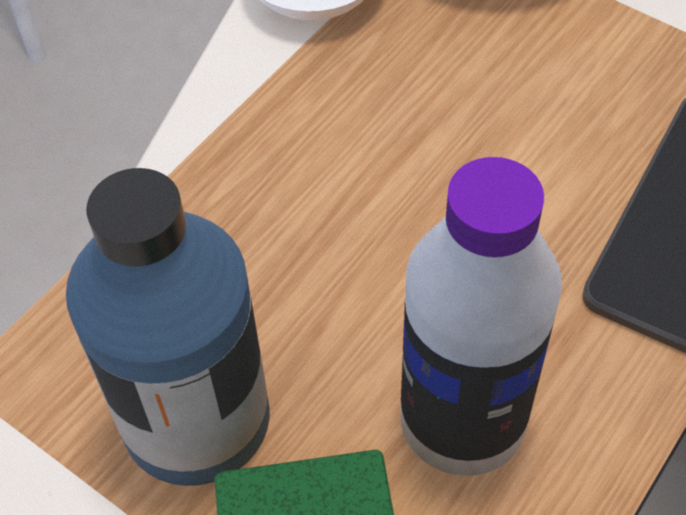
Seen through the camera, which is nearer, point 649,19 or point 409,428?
point 409,428

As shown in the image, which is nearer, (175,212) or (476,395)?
(175,212)

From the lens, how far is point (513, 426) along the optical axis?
1.435 feet

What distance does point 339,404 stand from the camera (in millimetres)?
484

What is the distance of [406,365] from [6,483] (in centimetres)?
17.7

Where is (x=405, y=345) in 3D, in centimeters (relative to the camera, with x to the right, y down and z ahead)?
(2.3, 3.3, 41.9)

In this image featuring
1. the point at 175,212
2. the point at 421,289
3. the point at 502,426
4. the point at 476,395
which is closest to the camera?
the point at 175,212

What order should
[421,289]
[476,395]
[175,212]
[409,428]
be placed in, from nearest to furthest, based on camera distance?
[175,212] < [421,289] < [476,395] < [409,428]

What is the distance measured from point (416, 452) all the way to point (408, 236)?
111 mm

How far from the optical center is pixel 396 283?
0.518 metres

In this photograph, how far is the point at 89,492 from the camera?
1.522ft

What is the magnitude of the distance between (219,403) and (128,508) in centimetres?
7.7

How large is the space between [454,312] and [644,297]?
16.2cm

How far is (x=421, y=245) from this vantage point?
38.7cm

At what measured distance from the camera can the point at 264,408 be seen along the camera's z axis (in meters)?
0.462

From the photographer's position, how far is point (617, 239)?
0.519m

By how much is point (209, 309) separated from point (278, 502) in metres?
0.092

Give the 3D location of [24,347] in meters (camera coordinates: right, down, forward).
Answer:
(-0.142, 0.040, 0.503)

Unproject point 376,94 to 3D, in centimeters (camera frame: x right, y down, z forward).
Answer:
(1.8, -8.5, 58.4)

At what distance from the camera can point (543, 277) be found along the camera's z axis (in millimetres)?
372

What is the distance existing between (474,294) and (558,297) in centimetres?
3.6

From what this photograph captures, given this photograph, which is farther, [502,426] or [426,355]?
[502,426]

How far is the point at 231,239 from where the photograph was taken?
40.3 cm
